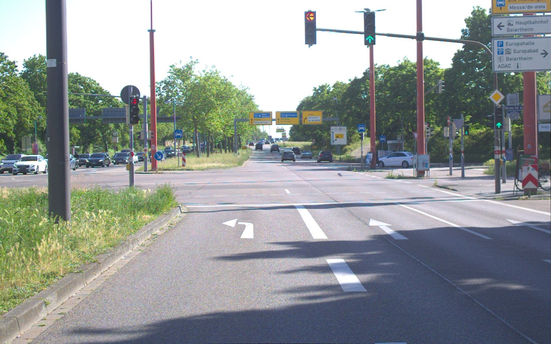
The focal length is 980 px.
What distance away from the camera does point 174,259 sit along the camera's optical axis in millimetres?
13738

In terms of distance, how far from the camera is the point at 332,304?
9.81 metres

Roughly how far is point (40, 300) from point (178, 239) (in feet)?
25.0

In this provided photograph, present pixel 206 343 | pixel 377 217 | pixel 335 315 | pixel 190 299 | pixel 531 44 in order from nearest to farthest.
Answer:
pixel 206 343, pixel 335 315, pixel 190 299, pixel 377 217, pixel 531 44

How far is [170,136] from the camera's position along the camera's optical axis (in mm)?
66678

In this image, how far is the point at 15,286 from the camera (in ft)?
31.2

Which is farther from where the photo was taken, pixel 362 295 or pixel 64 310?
pixel 362 295

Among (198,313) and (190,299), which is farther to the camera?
(190,299)

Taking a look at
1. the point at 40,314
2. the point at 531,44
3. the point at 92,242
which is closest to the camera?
the point at 40,314

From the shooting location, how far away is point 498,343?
794 cm

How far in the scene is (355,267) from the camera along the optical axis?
12.8 meters

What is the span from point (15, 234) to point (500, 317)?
22.6 ft

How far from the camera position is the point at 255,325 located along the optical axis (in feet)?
28.8

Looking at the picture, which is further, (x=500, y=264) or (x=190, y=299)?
(x=500, y=264)

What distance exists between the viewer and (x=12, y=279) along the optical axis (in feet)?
32.3

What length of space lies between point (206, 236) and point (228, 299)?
7.37 metres

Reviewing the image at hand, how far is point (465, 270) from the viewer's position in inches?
499

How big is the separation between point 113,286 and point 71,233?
2.57 m

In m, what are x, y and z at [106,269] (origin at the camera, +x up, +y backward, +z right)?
(-1.22, -11.89, -2.03)

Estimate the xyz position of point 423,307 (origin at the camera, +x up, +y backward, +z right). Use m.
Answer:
(-1.38, -9.81, 1.50)

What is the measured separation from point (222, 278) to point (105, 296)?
6.02 feet

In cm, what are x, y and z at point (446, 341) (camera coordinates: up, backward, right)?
(-141, -805, 142)

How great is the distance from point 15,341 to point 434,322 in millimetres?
3698
